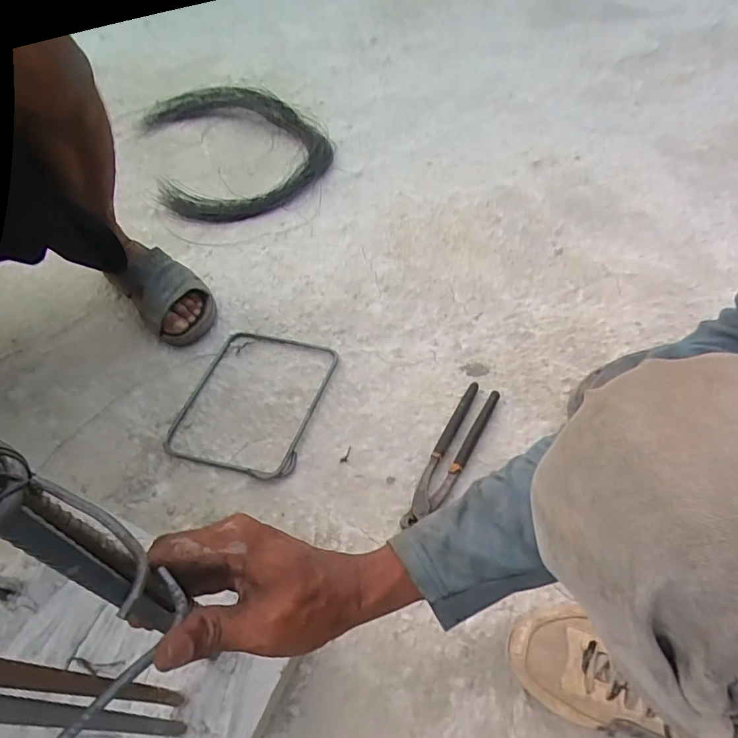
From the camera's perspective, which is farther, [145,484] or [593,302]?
[593,302]

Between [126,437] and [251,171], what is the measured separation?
634 millimetres

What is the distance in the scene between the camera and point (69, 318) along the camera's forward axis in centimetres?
80.9

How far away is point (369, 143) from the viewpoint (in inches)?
43.61

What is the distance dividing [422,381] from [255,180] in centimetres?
60.2

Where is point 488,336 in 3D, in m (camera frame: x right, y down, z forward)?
(0.178, -0.048, 0.752)

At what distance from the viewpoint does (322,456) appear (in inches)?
24.87

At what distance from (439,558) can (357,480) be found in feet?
0.931

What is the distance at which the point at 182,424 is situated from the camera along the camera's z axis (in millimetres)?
663

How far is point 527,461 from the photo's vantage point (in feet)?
1.186

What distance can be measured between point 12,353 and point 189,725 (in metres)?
0.614

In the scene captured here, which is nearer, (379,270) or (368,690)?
(368,690)

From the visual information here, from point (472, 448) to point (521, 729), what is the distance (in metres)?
0.289

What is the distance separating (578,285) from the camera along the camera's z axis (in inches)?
31.95

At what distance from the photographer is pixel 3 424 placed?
0.665 m

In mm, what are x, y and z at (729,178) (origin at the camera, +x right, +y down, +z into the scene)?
(698, -369, 975)

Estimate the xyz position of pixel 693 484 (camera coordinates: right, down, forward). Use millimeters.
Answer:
(95, 34, 147)

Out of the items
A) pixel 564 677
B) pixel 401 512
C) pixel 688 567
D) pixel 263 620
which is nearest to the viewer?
pixel 688 567

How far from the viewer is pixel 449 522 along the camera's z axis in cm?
34.3

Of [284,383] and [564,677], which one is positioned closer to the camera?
[564,677]

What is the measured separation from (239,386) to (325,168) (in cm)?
59.4

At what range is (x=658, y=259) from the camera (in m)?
0.841

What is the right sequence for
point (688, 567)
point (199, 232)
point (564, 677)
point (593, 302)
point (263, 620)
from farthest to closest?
point (199, 232)
point (593, 302)
point (564, 677)
point (263, 620)
point (688, 567)
